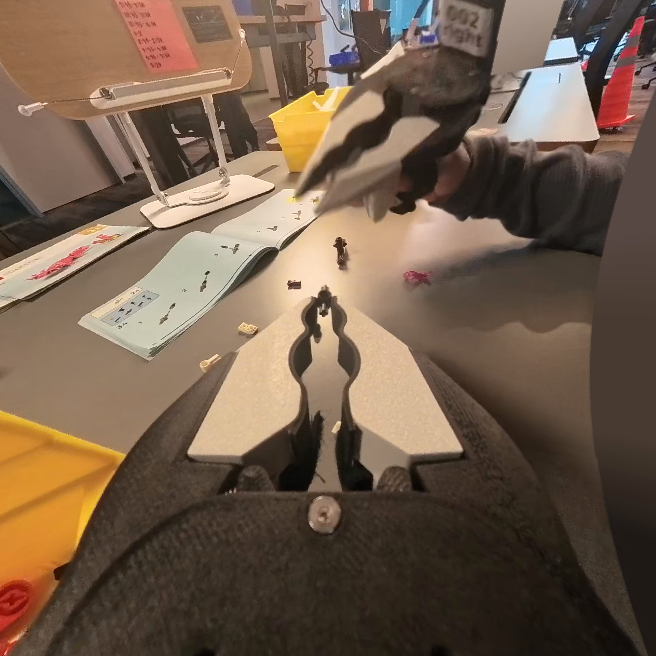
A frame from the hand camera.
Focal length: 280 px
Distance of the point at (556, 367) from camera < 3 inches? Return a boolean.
false
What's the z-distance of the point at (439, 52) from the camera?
207 millimetres.
